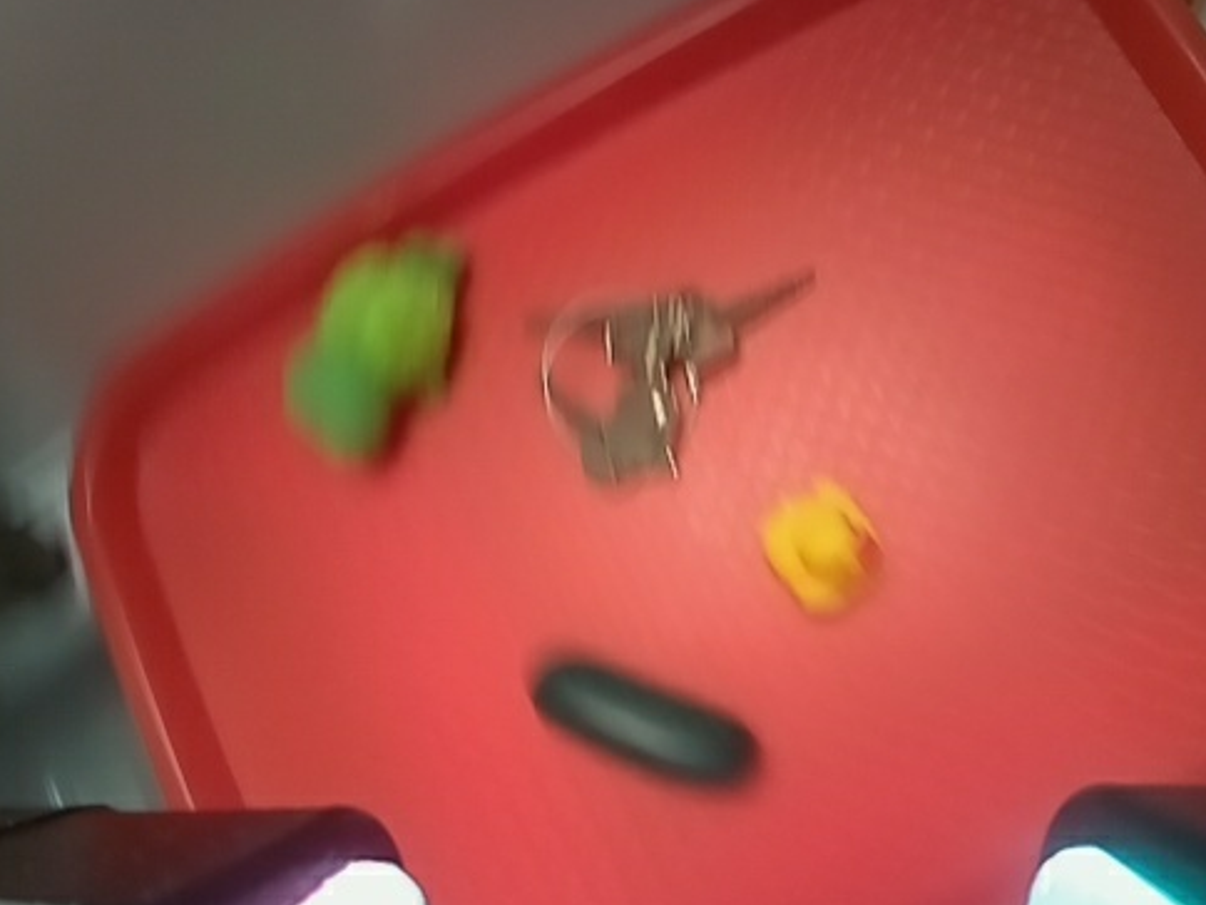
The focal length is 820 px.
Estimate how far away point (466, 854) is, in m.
0.262
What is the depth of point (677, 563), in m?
0.255
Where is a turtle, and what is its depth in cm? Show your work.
Position in the image: (376, 346)
Edge pixels: (330, 452), (432, 239)
Apparent span = sqrt((432 - 330)^2 + (452 - 239)^2) = 236 px
Physical span ≈ 8.0 cm
Distance from the camera = focal length * physical span / apparent span = 820 * 8.0 / 236 = 27.8 cm
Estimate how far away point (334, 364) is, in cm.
26.3
